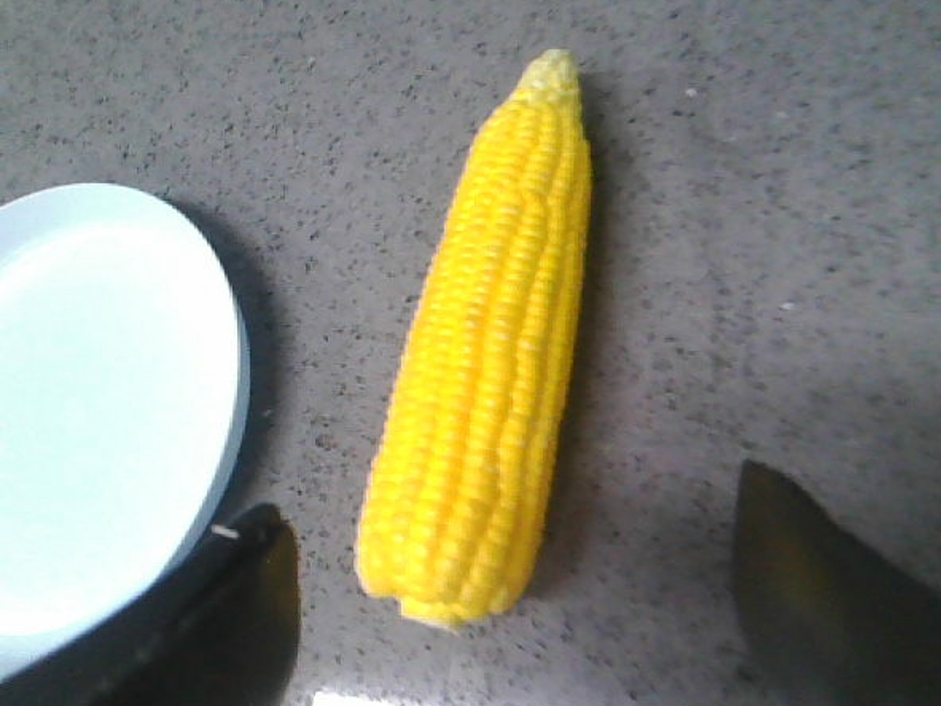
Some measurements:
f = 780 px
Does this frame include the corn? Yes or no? Yes
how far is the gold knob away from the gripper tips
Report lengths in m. Can't see any gold knob
